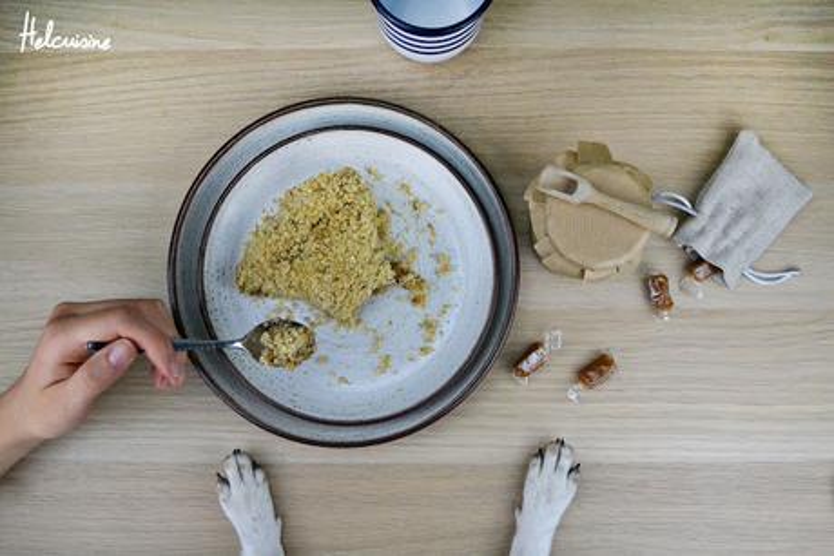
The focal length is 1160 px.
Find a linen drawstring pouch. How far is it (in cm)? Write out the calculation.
Pixel: (740, 212)
Edge pixels: (715, 265), (767, 151)
Size in pixels = sqrt((767 - 715)^2 + (265 - 151)^2) = 125 px
Physical size: about 9.8 cm
Depth = focal length * physical size / size in pixels = 1160 * 9.8 / 125 = 90.9 cm
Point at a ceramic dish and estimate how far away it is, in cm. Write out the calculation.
Pixel: (321, 383)
Edge pixels: (263, 118), (430, 419)
Size in pixels = sqrt((430 - 263)^2 + (419 - 118)^2) = 344 px
Physical size: about 26.5 cm
Depth = focal length * physical size / size in pixels = 1160 * 26.5 / 344 = 89.4 cm
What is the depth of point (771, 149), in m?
0.918
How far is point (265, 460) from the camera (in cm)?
91.2
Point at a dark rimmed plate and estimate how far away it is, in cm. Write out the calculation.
Pixel: (202, 316)
Edge pixels: (267, 116), (408, 431)
Size in pixels = sqrt((408 - 267)^2 + (431 - 116)^2) = 345 px
Physical size: about 26.5 cm
Depth = focal length * physical size / size in pixels = 1160 * 26.5 / 345 = 89.1 cm
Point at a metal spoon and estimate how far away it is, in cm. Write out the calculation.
Pixel: (222, 345)
Edge pixels: (87, 350), (305, 326)
Size in pixels = sqrt((305 - 87)^2 + (350 - 326)^2) = 219 px
Physical size: about 16.6 cm
Depth = focal length * physical size / size in pixels = 1160 * 16.6 / 219 = 87.9 cm
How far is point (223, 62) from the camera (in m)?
0.915
